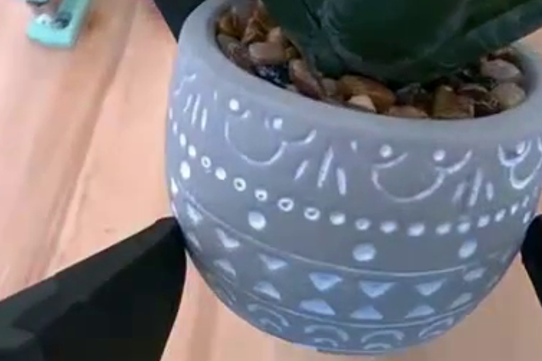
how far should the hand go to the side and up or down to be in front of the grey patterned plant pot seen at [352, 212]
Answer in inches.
0.2 in left; 0.8 in up

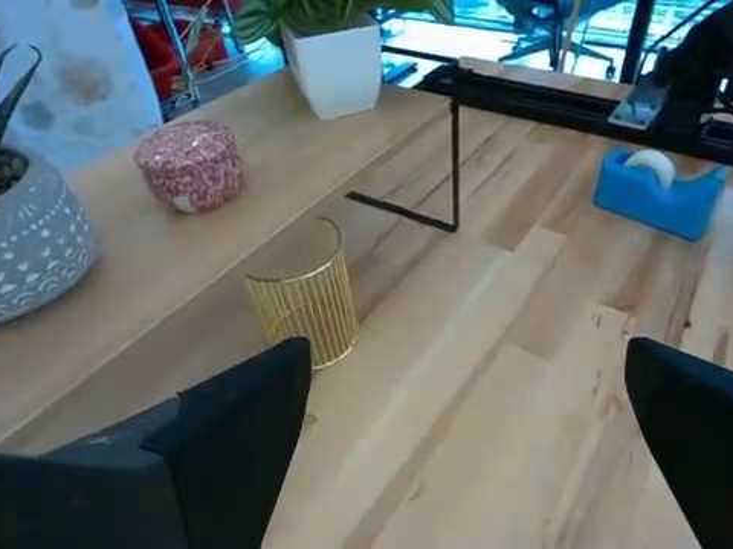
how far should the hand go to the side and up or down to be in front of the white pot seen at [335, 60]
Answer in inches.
2.8 in left; 3.3 in up

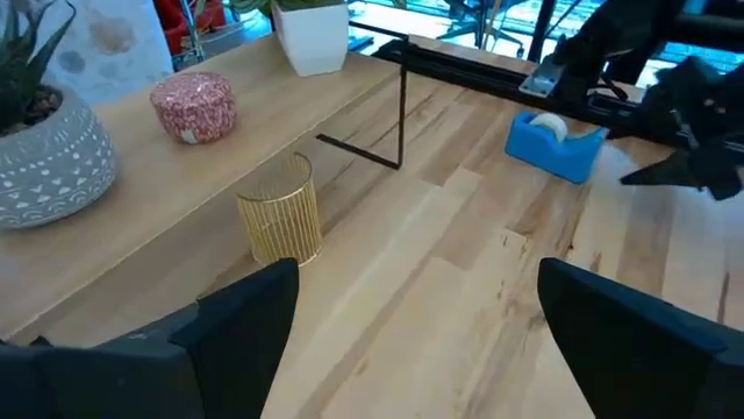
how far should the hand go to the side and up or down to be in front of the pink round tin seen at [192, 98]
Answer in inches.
6.1 in left; 1.5 in up

